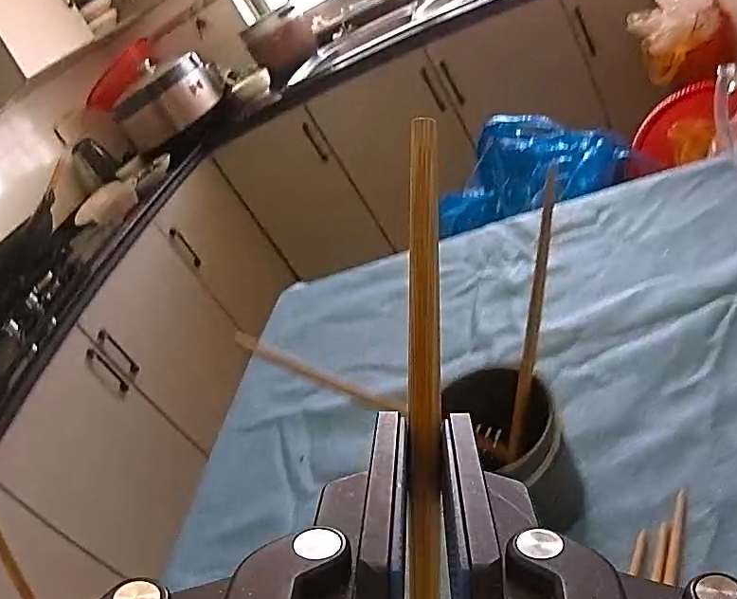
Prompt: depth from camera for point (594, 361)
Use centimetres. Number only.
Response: 42.6

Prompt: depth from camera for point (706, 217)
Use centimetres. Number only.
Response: 47.1

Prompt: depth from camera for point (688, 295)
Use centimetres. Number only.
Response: 42.0

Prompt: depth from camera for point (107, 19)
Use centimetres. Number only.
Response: 179.0

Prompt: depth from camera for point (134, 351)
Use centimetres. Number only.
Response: 124.8

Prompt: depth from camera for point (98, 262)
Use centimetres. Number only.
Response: 124.1

